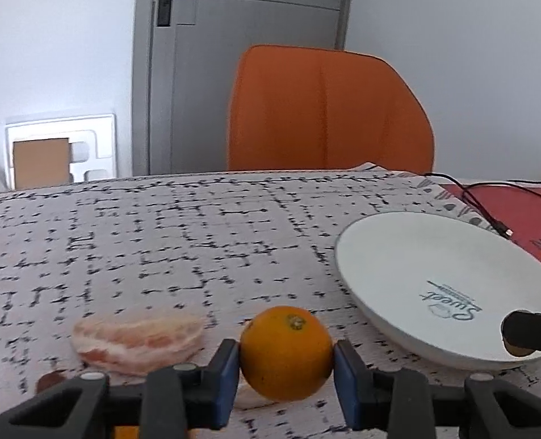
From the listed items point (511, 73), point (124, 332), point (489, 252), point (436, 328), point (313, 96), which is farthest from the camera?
point (511, 73)

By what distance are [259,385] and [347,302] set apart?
0.19 metres

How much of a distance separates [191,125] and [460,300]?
1488 millimetres

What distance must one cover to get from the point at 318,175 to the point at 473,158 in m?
0.75

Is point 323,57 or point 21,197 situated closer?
point 21,197

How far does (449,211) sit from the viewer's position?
1.610 ft

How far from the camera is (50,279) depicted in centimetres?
30.1

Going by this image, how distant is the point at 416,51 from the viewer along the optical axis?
127.3 cm

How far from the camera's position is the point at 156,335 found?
240mm

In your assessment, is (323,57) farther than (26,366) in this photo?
Yes

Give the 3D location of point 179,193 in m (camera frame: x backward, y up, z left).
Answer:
(-0.468, 0.030, 0.103)

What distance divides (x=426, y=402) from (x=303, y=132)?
0.75m

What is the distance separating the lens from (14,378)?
20.9cm

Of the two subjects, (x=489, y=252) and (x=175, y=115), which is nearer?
(x=489, y=252)

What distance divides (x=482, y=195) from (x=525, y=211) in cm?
7.3

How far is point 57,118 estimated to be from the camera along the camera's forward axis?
4.815 ft

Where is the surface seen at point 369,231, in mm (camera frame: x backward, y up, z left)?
(-356, -10, -85)

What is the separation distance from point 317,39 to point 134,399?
178.6 centimetres

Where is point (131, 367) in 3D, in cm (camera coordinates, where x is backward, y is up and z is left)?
(-22.6, -8.5, 8.1)

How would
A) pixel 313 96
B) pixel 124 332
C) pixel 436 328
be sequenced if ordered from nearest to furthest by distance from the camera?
pixel 124 332 → pixel 436 328 → pixel 313 96

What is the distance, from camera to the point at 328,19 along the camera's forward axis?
5.386 ft

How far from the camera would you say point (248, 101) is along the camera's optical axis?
0.71 meters

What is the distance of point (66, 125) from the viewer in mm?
1476
